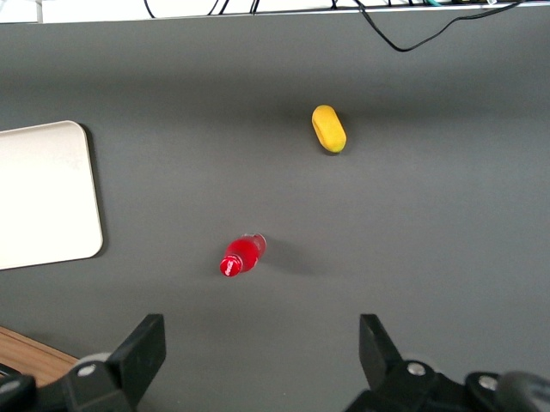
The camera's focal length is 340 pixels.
Prompt: In the actual world, the point at (377, 150) is how far from the point at (235, 375)? Measure in m. Round it.
Response: 0.51

Prompt: Is the point at (417, 169) at less than 1m from the camera? (yes/no)
Response: Yes

Prompt: From the camera, how far is the point at (94, 187)? Measure in m. Round it.
Response: 0.67

Prompt: Find the distance between the point at (278, 314) and the camera. Measure in m. Round it.
Response: 0.65

Prompt: distance camera the point at (119, 93)
Measure in m. Round it.
Response: 0.66

